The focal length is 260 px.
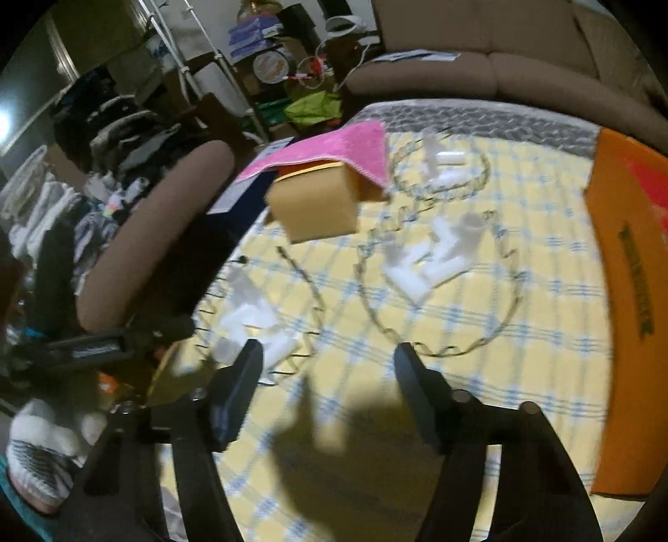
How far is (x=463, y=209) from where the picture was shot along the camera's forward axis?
0.217m

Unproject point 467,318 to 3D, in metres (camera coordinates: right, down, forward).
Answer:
(0.098, 0.029, 0.160)

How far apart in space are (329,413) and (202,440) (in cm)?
11.9

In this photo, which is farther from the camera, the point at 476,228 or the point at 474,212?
the point at 474,212

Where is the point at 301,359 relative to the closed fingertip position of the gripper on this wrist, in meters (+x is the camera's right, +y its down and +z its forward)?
(-0.022, 0.026, 0.061)

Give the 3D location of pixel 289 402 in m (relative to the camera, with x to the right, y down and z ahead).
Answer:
(-0.028, 0.092, 0.172)

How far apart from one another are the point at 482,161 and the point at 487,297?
18.9cm

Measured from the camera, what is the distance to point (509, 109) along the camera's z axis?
31.2 cm

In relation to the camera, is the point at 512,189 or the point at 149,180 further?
the point at 149,180

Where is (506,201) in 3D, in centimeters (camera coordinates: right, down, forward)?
(17.6, -7.4, 20.2)

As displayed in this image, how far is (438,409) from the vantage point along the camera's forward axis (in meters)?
0.070

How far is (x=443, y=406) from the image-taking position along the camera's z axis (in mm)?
70

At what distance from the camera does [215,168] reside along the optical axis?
0.698m

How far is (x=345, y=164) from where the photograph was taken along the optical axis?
0.225 metres

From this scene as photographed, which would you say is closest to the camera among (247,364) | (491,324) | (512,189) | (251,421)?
(247,364)

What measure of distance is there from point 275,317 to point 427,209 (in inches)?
6.93

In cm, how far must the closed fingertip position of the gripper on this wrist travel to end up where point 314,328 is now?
7.4

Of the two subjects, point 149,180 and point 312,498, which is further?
point 149,180

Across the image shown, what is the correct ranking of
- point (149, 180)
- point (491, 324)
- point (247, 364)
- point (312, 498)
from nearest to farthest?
point (247, 364), point (312, 498), point (491, 324), point (149, 180)

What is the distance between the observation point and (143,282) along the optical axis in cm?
56.4

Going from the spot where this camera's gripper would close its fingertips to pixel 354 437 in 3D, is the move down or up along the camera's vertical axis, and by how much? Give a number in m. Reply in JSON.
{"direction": "down", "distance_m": 0.067}

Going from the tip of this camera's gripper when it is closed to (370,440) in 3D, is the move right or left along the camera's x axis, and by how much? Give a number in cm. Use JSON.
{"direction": "right", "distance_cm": 2.6}

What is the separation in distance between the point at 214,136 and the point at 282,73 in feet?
2.782

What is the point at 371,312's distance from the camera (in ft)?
0.630

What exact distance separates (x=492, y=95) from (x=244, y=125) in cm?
110.1

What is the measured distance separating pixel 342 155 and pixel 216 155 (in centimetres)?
65.5

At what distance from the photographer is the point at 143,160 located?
596mm
